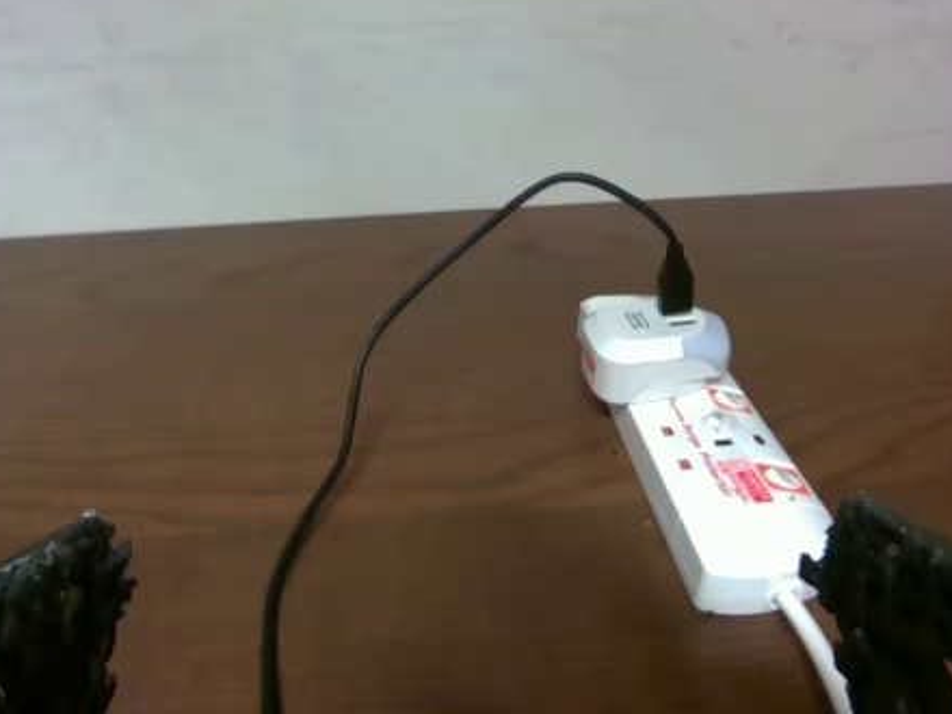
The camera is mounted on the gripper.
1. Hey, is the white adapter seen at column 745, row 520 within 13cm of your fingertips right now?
No
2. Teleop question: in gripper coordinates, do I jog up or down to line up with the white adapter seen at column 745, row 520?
Down
